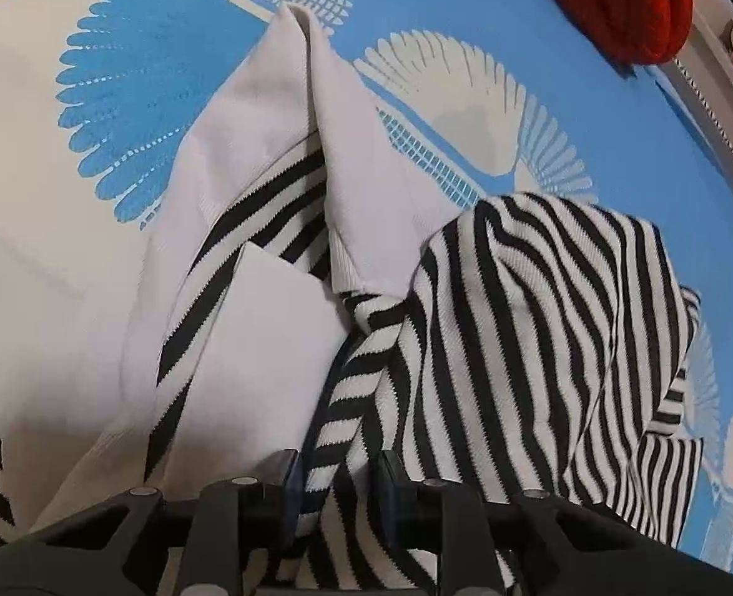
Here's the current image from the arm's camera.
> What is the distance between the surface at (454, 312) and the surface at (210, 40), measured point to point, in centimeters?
19 cm
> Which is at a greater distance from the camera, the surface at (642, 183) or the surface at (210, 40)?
the surface at (642, 183)
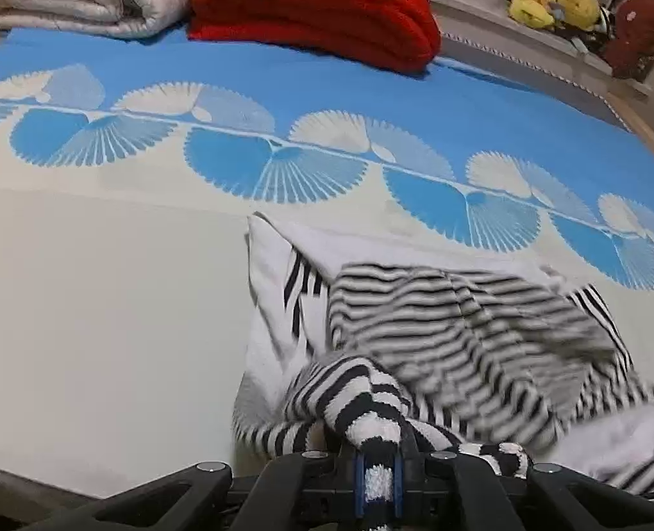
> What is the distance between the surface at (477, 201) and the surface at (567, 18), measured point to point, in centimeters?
123 cm
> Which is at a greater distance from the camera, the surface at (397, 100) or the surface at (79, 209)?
the surface at (397, 100)
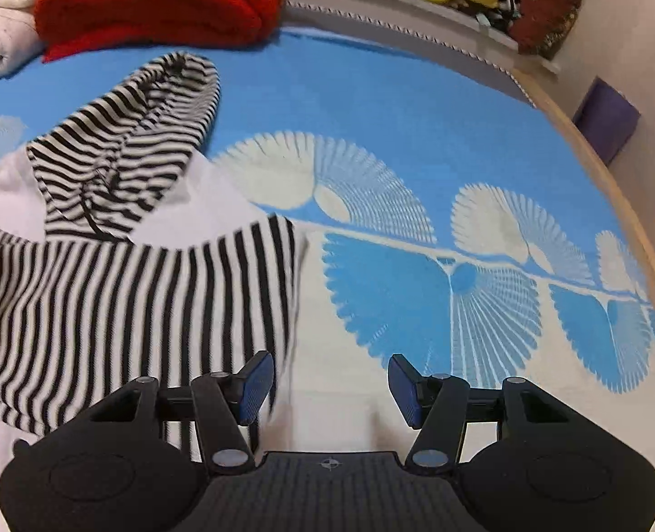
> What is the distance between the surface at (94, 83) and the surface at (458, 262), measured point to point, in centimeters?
66 cm
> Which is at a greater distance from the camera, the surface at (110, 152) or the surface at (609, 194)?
the surface at (609, 194)
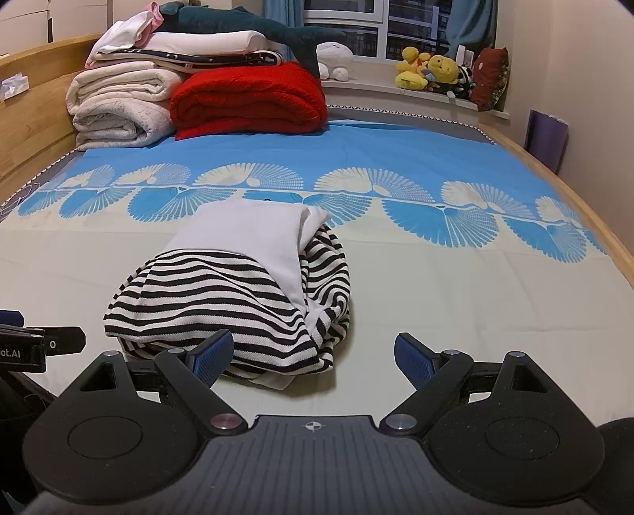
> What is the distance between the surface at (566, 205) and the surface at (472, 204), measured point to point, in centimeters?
41 cm
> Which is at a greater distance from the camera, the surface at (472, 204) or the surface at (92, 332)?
the surface at (472, 204)
